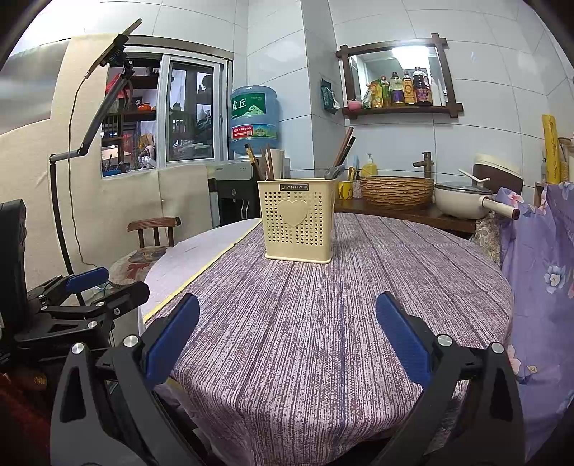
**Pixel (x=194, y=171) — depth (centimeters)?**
roughly 111.7 centimeters

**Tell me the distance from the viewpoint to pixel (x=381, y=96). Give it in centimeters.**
roughly 103.3 centimeters

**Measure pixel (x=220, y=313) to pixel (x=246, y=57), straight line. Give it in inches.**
roughly 64.6 inches

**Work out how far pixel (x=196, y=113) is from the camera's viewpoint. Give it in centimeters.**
roughly 112.6 centimeters

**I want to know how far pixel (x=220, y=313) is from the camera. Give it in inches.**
roughly 10.5 inches

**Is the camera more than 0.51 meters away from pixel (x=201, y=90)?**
yes

